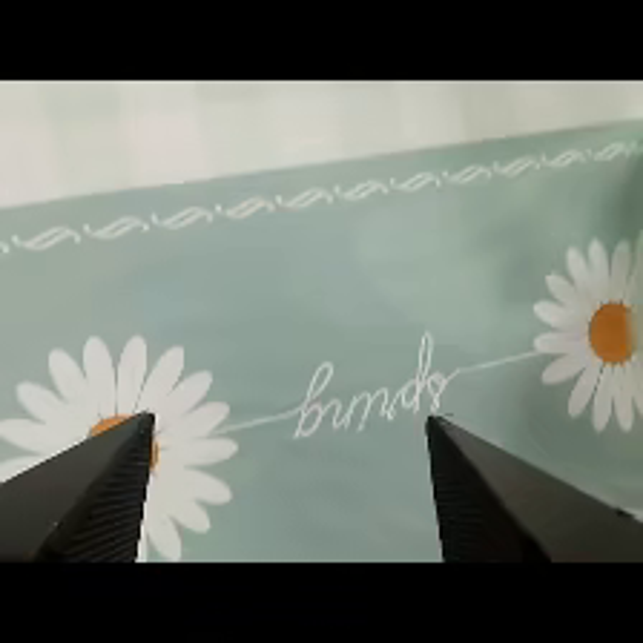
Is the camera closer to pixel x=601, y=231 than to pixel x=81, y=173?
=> No.
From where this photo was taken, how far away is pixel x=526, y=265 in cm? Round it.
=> 42 cm.
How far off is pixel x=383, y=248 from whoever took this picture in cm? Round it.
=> Somewhere near 39 cm.
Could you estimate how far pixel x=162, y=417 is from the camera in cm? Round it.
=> 35 cm.
